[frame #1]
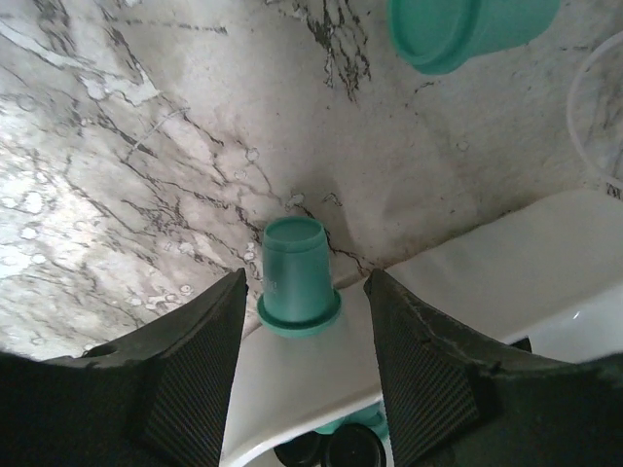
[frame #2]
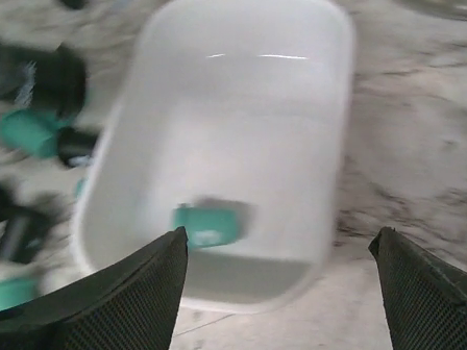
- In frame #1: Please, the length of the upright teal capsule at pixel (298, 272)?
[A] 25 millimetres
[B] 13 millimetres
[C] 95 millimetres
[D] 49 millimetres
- D
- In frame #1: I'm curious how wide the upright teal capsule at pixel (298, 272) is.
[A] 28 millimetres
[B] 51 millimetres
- A
